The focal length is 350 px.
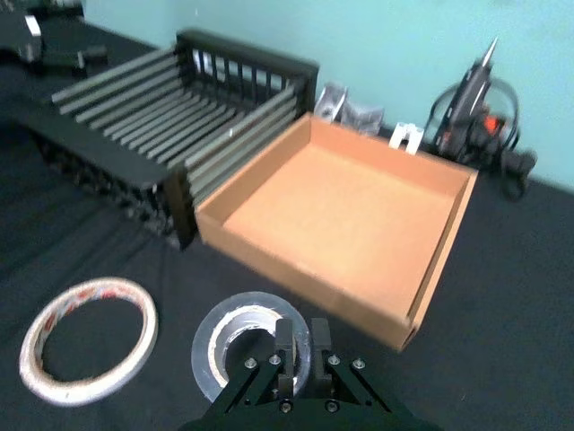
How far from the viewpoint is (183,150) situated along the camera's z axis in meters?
0.420

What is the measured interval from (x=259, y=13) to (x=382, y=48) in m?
0.196

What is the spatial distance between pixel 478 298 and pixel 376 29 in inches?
13.23

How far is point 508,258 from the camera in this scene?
33.3 centimetres

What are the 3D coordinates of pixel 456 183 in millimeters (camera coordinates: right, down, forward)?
(176, -39, 372)

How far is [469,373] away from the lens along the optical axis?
25.7 cm

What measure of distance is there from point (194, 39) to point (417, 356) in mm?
453

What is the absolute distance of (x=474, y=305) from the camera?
296 mm

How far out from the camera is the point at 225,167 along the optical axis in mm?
339

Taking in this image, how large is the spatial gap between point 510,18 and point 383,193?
0.706 ft

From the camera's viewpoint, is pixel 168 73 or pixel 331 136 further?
pixel 168 73

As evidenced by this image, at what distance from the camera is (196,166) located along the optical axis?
30.5cm

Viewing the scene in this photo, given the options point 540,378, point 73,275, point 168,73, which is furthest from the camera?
point 168,73

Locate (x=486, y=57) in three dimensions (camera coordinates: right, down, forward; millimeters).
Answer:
(210, -175, 373)

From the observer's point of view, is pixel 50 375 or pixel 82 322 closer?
pixel 50 375

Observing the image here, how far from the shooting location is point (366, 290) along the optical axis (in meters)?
0.302

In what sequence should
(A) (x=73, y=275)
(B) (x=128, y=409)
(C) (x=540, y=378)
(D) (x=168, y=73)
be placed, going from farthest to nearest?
(D) (x=168, y=73), (A) (x=73, y=275), (C) (x=540, y=378), (B) (x=128, y=409)

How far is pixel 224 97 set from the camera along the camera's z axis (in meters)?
0.496

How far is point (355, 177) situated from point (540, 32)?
22.8 cm

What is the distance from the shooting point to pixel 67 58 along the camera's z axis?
34.8 cm

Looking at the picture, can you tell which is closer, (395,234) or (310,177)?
(395,234)

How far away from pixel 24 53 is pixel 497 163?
503 mm

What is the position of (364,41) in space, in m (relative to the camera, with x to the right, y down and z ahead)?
(0.096, -0.230, 0.450)
